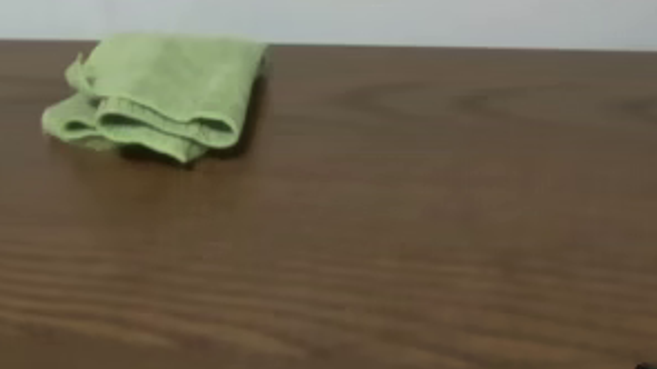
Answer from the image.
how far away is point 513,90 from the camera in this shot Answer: Approx. 0.547 metres.
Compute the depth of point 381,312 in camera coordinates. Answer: Approx. 0.353 metres.
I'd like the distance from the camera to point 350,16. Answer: Approx. 0.637 metres.
